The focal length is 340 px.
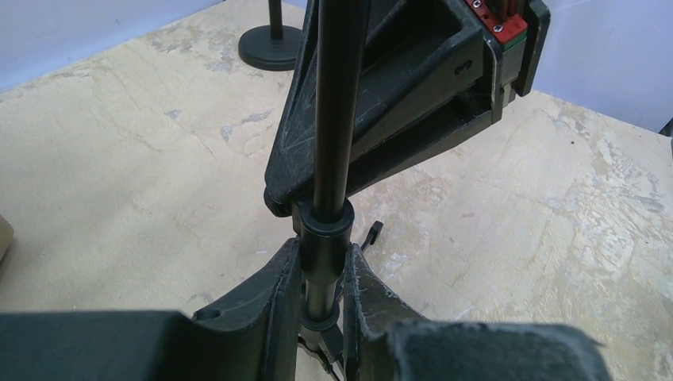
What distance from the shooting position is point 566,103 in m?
0.470

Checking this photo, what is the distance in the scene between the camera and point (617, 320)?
26.9 cm

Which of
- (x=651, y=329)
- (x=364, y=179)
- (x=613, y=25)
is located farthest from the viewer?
(x=613, y=25)

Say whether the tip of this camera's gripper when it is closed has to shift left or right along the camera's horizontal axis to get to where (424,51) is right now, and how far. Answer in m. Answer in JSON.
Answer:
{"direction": "right", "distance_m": 0.032}

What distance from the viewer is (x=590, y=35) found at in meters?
0.441

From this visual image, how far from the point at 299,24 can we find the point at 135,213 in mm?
412

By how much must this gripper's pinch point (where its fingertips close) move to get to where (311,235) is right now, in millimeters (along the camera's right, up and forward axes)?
(-2, 11, -37)

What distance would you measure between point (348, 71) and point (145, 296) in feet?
0.810

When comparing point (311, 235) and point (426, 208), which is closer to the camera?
point (311, 235)

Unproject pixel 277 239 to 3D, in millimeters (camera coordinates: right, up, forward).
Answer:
(-55, -39, 289)

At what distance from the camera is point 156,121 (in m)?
0.373

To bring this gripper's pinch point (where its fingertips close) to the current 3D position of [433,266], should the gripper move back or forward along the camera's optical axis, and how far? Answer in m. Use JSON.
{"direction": "forward", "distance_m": 0.137}

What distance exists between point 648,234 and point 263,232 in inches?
14.49

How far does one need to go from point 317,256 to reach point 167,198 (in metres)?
0.244

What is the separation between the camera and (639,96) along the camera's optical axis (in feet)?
1.487

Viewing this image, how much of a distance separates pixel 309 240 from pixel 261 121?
30.2 centimetres

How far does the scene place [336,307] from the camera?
0.079m

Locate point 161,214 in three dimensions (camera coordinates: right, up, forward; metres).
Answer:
(-0.157, -0.018, 0.295)

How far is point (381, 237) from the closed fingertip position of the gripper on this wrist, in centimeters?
15.8

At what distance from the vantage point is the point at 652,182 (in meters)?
0.378

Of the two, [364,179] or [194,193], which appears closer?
[364,179]

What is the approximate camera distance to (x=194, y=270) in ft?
0.869

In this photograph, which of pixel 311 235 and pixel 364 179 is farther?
pixel 364 179

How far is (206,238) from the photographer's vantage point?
11.20 inches

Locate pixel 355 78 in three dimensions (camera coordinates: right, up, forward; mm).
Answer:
(3, 27, 79)

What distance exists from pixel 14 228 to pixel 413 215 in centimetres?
33.5

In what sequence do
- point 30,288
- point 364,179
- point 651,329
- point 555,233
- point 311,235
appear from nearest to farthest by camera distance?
point 311,235 → point 364,179 → point 30,288 → point 651,329 → point 555,233
